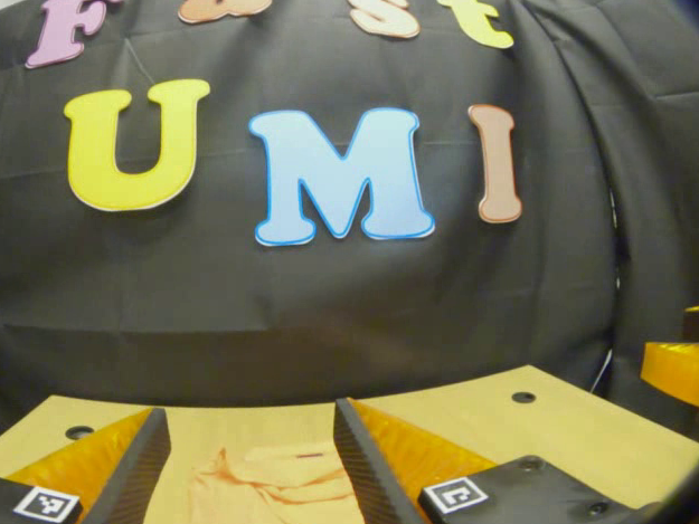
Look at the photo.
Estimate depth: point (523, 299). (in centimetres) 85.6
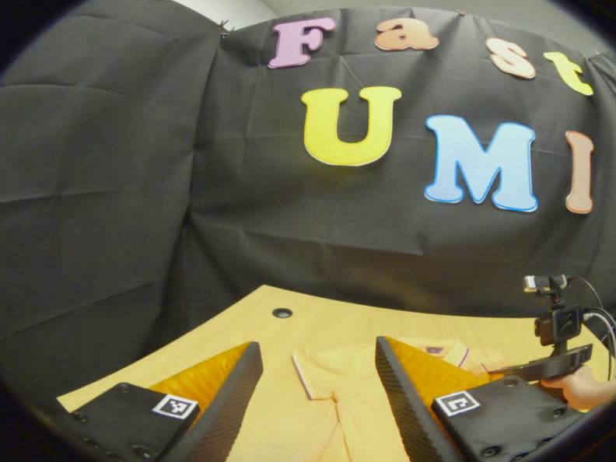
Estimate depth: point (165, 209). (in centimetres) 94.5
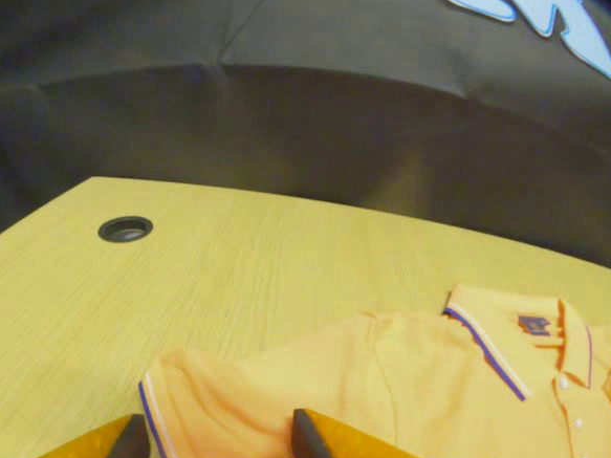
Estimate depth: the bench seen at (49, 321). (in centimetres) 17.0
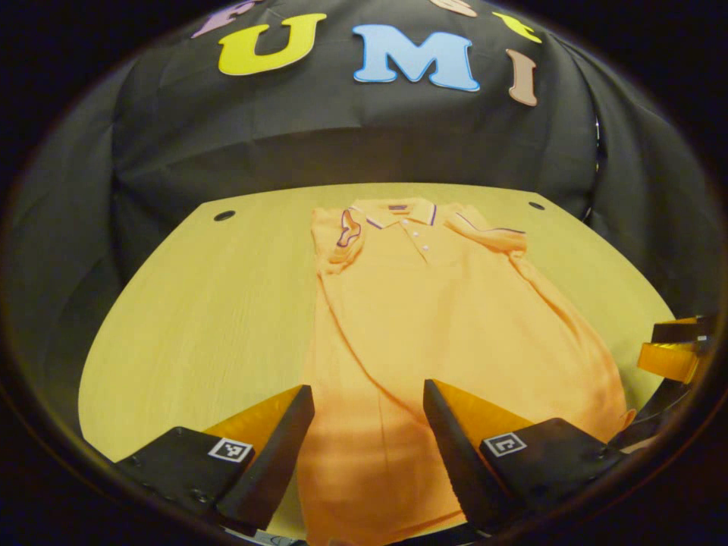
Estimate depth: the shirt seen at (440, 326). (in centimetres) 24.9
